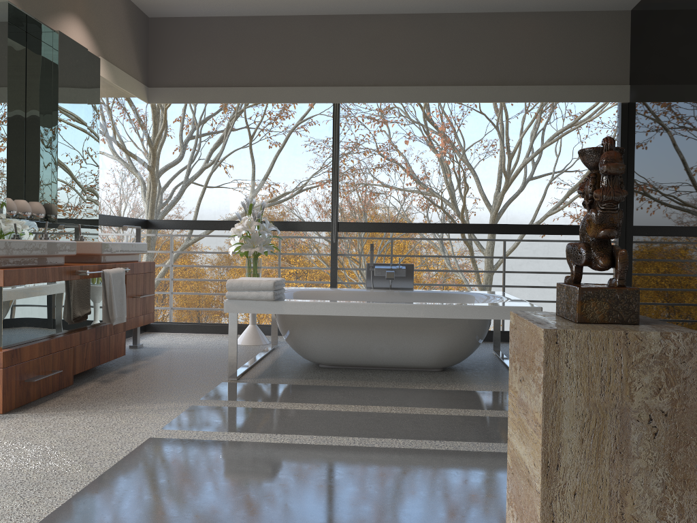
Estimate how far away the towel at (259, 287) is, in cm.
389.8
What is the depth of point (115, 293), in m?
3.891
